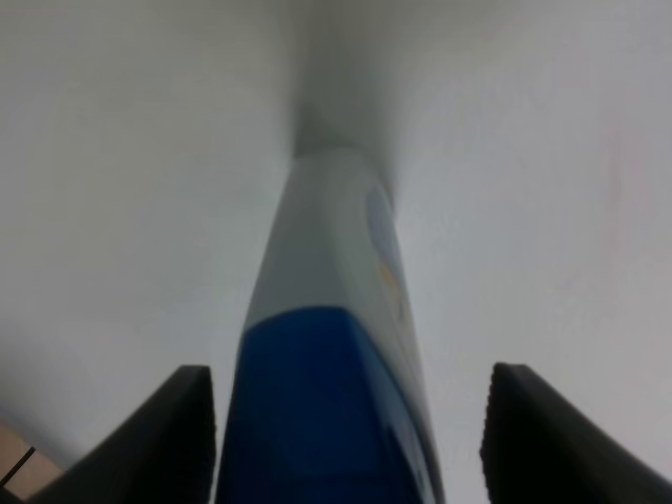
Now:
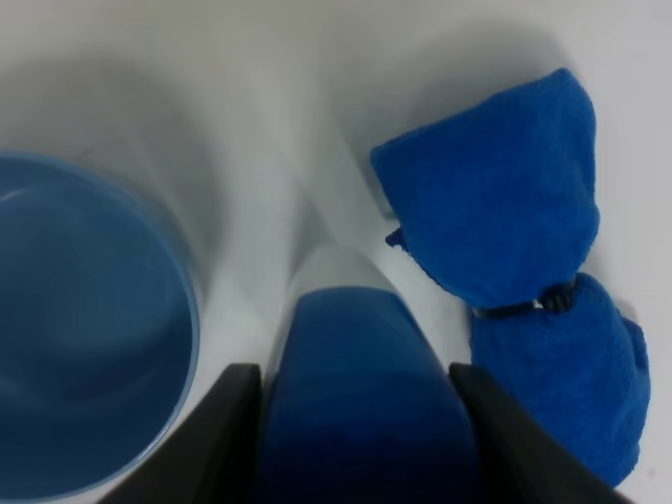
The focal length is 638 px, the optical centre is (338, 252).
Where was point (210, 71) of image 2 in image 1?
out of view
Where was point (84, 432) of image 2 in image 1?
out of view
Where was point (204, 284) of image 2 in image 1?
out of view
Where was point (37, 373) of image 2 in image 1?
out of view
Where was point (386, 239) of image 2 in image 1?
out of view
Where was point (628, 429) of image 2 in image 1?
out of view
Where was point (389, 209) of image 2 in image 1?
out of view
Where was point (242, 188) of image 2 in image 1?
out of view
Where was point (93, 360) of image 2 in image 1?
out of view
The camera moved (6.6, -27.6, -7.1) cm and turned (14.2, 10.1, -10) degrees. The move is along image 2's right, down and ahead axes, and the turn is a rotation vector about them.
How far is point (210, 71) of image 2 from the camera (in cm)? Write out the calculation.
Same point in image 1: out of view, so can't triangulate
Estimated depth ≈ 24.2 cm
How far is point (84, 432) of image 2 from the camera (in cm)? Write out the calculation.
Same point in image 1: out of view, so can't triangulate
Estimated depth ≈ 23.6 cm
